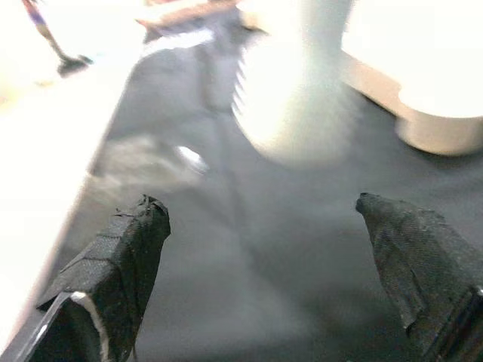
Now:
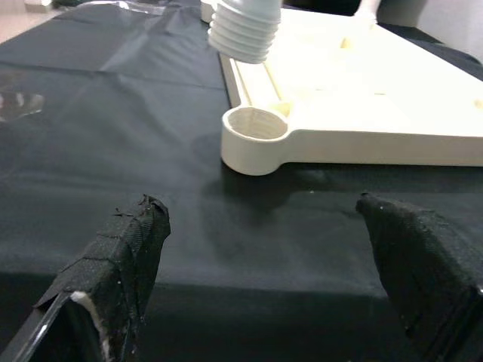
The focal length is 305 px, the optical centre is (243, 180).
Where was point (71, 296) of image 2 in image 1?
on the gripper
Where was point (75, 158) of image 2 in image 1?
[283, 209]
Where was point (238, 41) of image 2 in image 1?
moved
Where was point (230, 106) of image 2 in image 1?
[375, 99]
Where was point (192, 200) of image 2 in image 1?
[449, 213]
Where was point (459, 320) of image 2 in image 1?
on the gripper
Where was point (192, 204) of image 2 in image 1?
[454, 217]
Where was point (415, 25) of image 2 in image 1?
out of view
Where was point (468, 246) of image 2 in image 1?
on the gripper
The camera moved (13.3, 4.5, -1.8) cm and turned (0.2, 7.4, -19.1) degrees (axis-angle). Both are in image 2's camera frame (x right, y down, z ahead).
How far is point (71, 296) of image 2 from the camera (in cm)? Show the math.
Same point in image 1: it moves with the camera, so can't triangulate
Estimated depth ≈ 5.6 cm
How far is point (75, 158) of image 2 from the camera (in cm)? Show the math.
Same point in image 1: (283, 209)
Lens distortion: small
With the camera's turn undone = (283, 209) rotated by (-0.2, -7.4, 19.1) degrees = (232, 215)
Parallax in x = 232 - 75 = 157 px
Pixels from centre = 232 - 243 = -11 px
Depth = (focal length · move right - pixels from centre · move ahead) / parallax = (305 · 13.3 - (-11) · (-1.8)) / 157 = (4056.5 - 19.8) / 157 = 4036.7 / 157 = 25.7 cm
